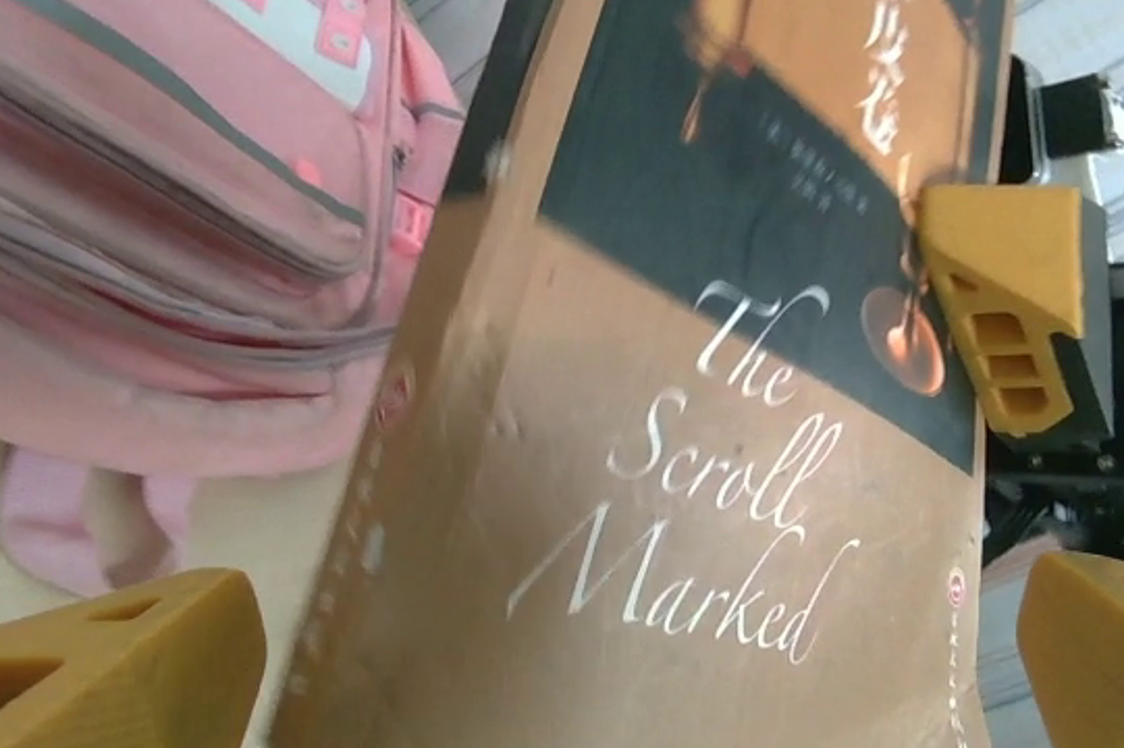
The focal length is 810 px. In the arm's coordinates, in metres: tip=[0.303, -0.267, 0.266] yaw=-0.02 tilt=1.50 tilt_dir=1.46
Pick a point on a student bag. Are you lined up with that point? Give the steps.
Student bag: pixel (156, 181)
Going straight down, the gripper lands at: (594, 614)
Gap right in the picture: about -0.073 m
Gap up in the picture: about 0.219 m
Picture right, in the arm's axes = (cos(yaw), sin(yaw)) = (cos(-0.02), sin(-0.02)) = (1.000, -0.020)
Picture up, in the arm's axes = (-sin(yaw), cos(yaw)) = (0.020, 1.000)
Move = gap right * picture right + gap up * picture up = -0.073 * (1.000, -0.020) + 0.219 * (0.020, 1.000) = (-0.069, 0.220) m
Goal = tip + move = (0.303, -0.267) + (-0.069, 0.220) = (0.234, -0.047) m
Distance to move = sqrt((-0.069)^2 + 0.220^2) = 0.231 m
Lined up (within 0.02 m)? 0.231 >= 0.02, so no
